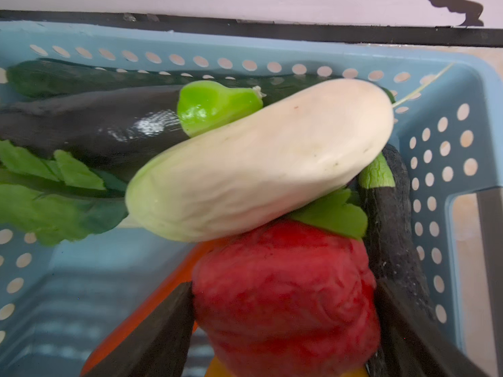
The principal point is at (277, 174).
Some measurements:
Express the location of the red pepper relative to the camera as a 3D vector in millimeters, with the axes being x right, y down, z forward.
Answer: (0, 50, 76)
How is the white radish positioned relative to the gripper's fingertips? Answer with x, y, z in millimeters, where the camera axes are x right, y down, z forward.
Answer: (-8, -53, -7)
